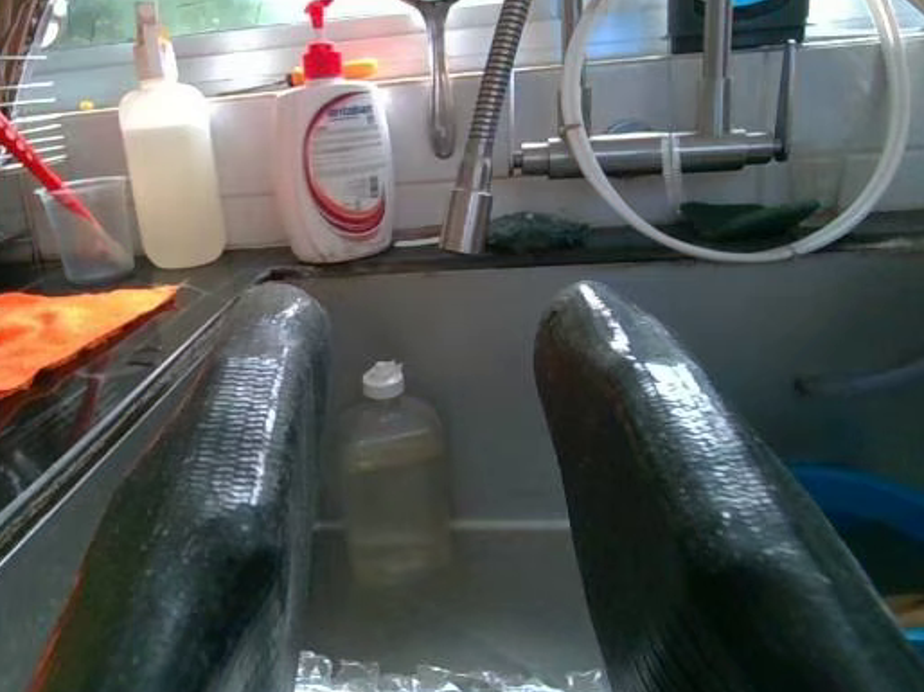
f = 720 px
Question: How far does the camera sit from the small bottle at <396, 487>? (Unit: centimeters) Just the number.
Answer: 51.0

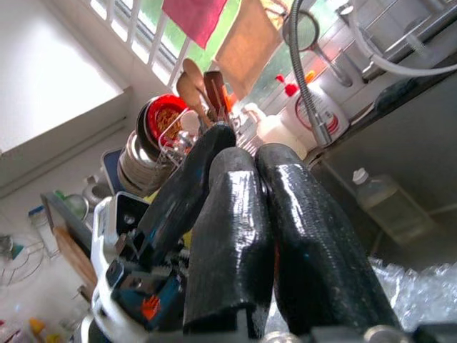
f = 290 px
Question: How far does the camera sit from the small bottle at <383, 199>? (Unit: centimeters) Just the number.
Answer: 52.4

